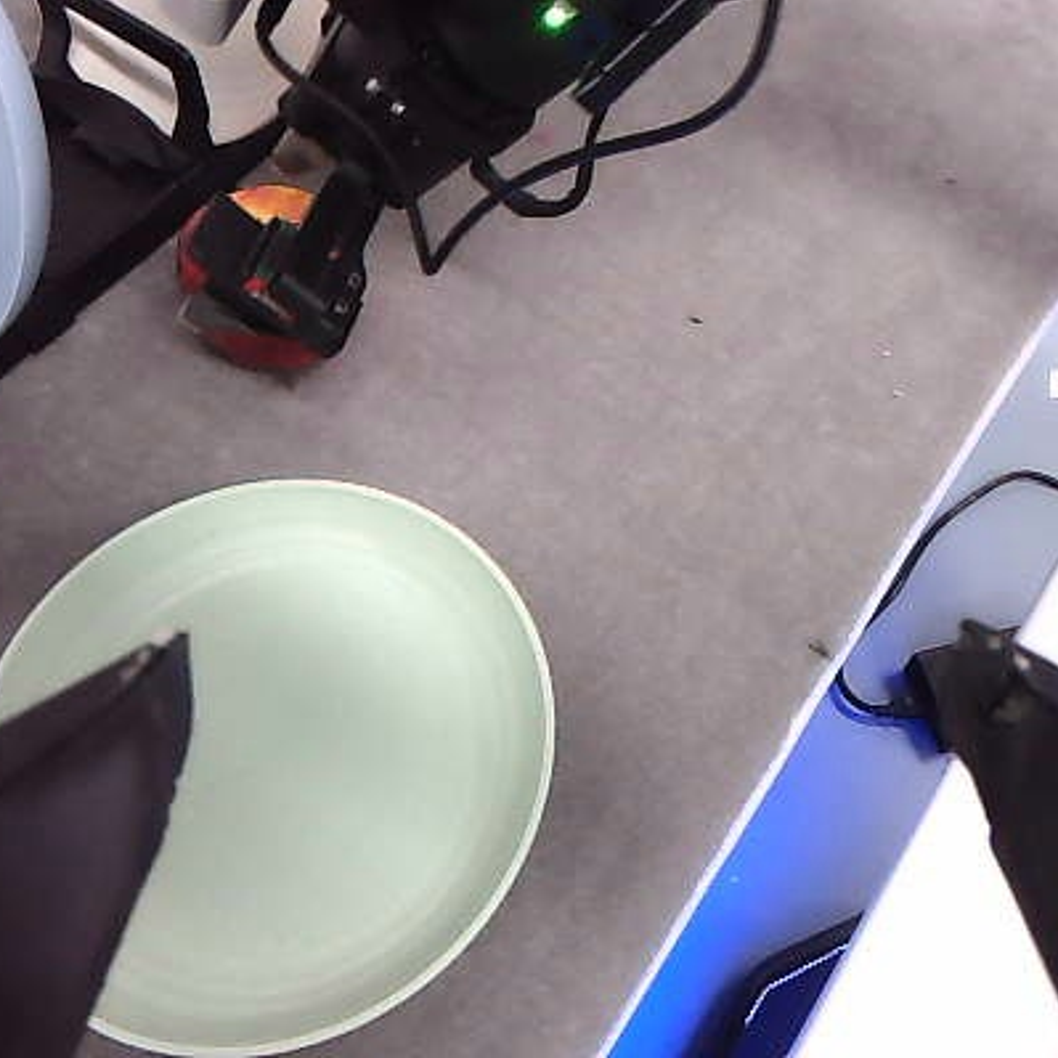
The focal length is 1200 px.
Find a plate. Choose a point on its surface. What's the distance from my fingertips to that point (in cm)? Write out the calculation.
Where the fingertips would meet: at (572, 667), depth: about 13.3 cm
Plate: at (361, 791), depth: about 43.3 cm
Forward = object depth - fingertip depth = 43.3 - 13.3 = 30.0 cm
Right of the fingertips: about -7.6 cm
Down from the fingertips: about 10.5 cm
Straight-line distance = sqrt(forward^2 + right^2 + down^2) = sqrt(30.0^2 + (-7.6)^2 + 10.5^2) = 32.7 cm
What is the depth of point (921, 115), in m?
0.635
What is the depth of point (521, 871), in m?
0.426
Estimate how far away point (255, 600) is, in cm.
47.0
